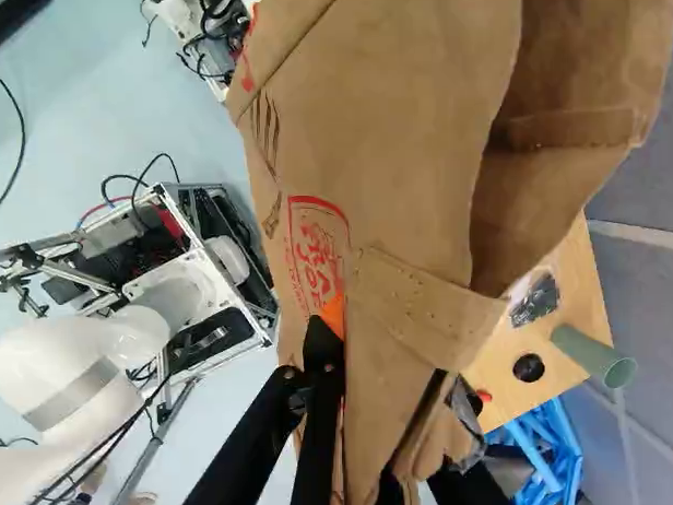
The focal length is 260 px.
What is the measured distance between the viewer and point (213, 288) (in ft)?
2.475

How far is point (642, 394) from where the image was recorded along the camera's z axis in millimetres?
825

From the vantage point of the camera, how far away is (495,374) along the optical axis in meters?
0.749

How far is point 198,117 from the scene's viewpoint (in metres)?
1.137

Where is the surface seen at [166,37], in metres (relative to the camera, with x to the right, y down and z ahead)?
(-0.657, -0.831, 1.056)

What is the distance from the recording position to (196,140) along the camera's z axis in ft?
3.812

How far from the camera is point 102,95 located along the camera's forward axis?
110.1cm

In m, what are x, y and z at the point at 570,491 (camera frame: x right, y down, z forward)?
(1.461, 1.489, 1.456)

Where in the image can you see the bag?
(413, 156)

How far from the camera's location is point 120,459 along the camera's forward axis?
1.561m

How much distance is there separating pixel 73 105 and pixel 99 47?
254 mm

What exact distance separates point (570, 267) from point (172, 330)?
3.295 ft

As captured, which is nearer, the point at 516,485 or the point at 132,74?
the point at 132,74

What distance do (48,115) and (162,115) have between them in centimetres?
46.6

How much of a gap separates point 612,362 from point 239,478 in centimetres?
87.2

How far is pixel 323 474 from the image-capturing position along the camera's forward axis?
3.27 inches

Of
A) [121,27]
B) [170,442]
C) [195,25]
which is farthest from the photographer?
[170,442]

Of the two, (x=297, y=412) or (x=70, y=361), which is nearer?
(x=297, y=412)
